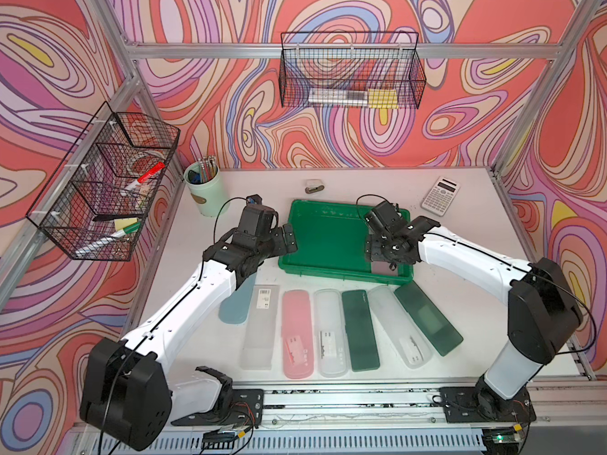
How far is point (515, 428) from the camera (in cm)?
72.5
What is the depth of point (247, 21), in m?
0.878
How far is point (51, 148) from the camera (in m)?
0.683
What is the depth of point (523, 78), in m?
1.000
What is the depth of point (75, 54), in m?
0.746
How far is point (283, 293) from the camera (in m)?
0.929
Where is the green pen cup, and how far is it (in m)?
(204, 182), 0.997 m
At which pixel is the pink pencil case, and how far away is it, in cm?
(298, 305), 90.6 cm
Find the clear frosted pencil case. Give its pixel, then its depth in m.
(258, 350), 0.835 m
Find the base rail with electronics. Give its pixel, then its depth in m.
(350, 421), 0.739 m
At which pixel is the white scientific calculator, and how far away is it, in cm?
(438, 199), 112.2 cm
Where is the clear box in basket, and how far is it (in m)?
(357, 97), 0.838 m
